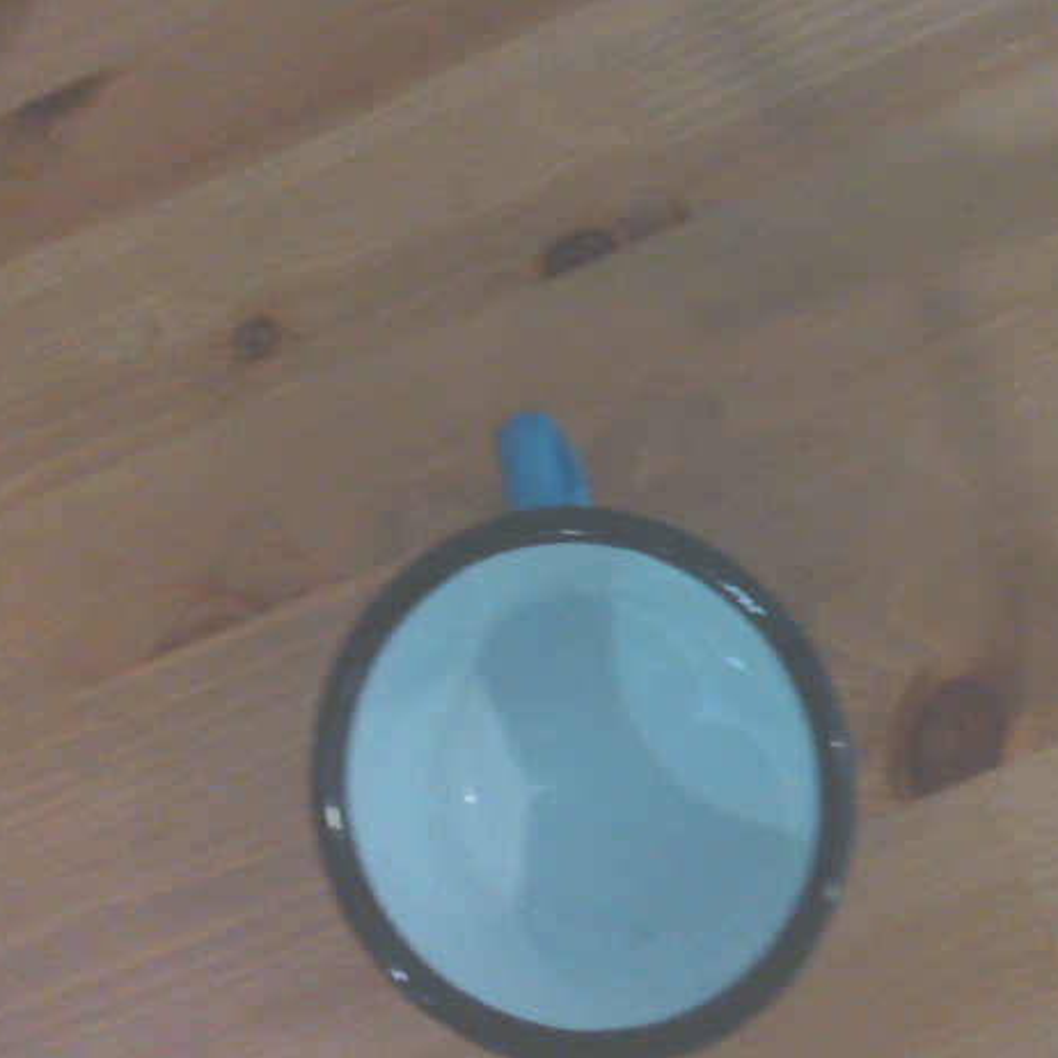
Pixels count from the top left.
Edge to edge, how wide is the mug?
Maybe 0.092 m.
